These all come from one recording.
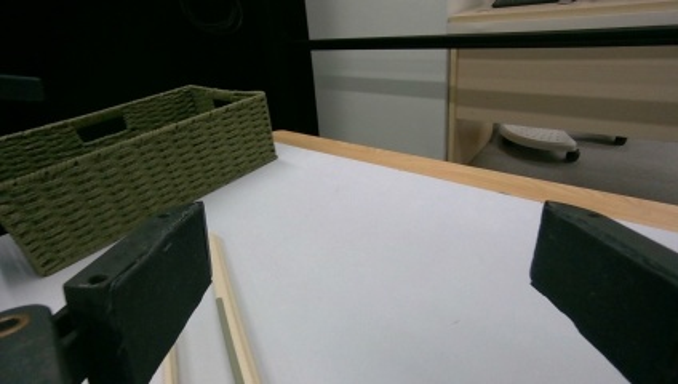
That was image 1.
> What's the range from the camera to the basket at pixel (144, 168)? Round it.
46cm
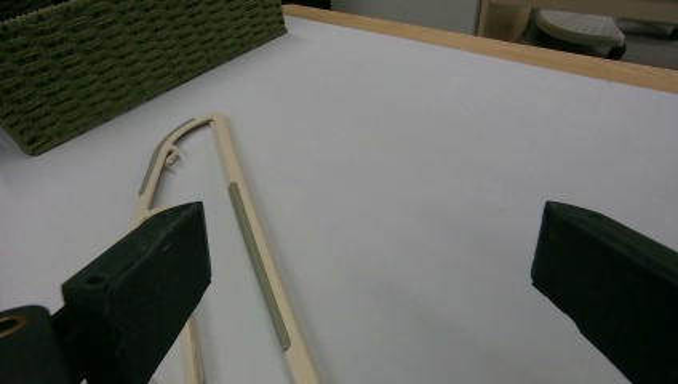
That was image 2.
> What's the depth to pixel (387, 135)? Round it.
33cm
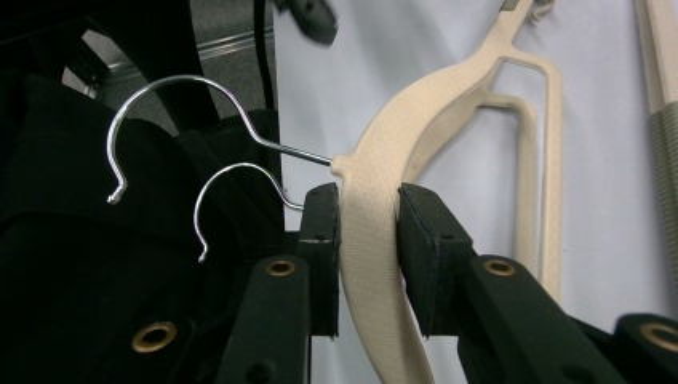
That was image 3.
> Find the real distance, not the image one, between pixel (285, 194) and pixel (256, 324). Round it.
12cm
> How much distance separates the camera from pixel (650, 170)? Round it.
14cm
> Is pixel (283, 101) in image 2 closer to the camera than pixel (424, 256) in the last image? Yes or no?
No
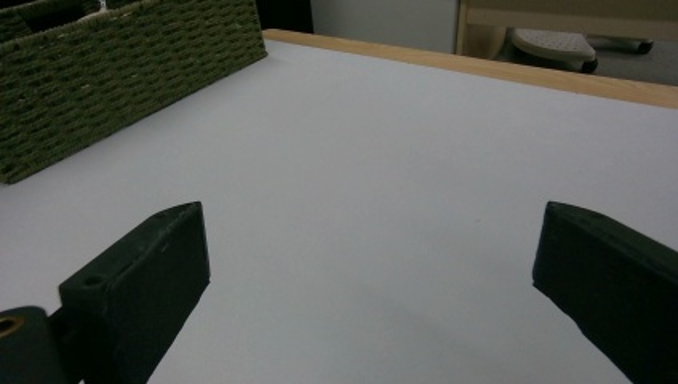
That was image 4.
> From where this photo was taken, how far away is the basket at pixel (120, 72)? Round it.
40cm
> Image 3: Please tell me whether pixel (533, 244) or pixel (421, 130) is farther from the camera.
Pixel (533, 244)
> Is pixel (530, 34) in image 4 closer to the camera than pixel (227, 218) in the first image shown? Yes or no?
No
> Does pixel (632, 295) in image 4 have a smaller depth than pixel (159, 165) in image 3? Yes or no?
Yes
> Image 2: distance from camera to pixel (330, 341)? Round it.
20cm
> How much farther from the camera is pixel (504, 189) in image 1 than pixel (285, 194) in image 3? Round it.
32cm
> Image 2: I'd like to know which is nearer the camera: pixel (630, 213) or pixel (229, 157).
Pixel (630, 213)
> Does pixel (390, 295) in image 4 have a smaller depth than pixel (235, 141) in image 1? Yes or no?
Yes
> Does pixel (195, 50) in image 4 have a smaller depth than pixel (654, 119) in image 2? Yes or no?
No
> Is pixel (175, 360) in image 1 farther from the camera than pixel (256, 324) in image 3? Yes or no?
Yes
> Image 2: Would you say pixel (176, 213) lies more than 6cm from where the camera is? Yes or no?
Yes
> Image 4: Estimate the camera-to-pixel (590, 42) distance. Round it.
171cm
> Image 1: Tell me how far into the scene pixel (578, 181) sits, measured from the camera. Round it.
156cm
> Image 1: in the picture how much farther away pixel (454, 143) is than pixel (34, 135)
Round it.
104cm
